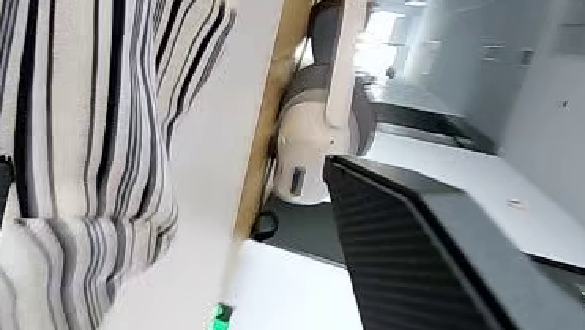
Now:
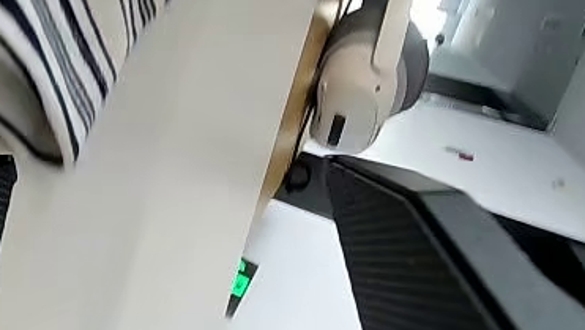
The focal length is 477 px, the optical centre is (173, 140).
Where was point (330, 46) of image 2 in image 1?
[286, 102]
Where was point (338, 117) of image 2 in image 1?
[298, 170]
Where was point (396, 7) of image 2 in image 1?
[342, 64]
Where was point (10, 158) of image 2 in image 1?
on the gripper
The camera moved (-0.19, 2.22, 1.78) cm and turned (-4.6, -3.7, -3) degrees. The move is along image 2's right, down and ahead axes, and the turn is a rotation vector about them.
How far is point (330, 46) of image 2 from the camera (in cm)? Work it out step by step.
In image 1: (286, 102)
Lens distortion: small
Without the rotation = (286, 102) rotated by (4.6, 3.7, 3) degrees = (323, 69)
Parallax in y = 69 - 46 = 23 px
Pixels from centre = 69 - 140 = -71 px
Depth = (focal length · move down - pixels from centre · move ahead) / parallax = (477 · 2.22 - (-71) · 1.78) / 23 = (1058.94 - (-126.38)) / 23 = 1185.32 / 23 = 51.5 cm
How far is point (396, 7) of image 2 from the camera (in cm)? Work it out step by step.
In image 1: (342, 64)
Lens distortion: small
Without the rotation = (342, 64) rotated by (4.6, 3.7, 3) degrees = (386, 32)
Parallax in y = 32 - 7 = 25 px
Pixels from centre = 32 - 140 = -108 px
Depth = (focal length · move down - pixels from centre · move ahead) / parallax = (477 · 2.22 - (-108) · 1.78) / 25 = (1058.94 - (-192.24)) / 25 = 1251.18 / 25 = 50.0 cm
